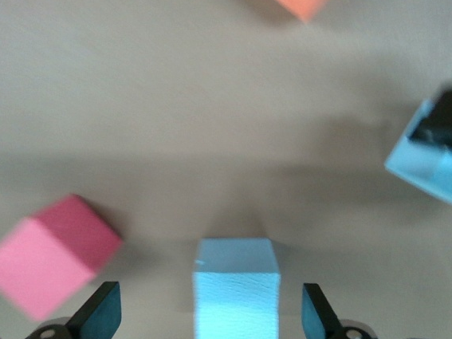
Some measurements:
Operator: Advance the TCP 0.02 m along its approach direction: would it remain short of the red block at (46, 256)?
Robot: Yep
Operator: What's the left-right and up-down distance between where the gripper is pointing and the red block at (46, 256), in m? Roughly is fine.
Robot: 0.12 m left, 0.01 m up
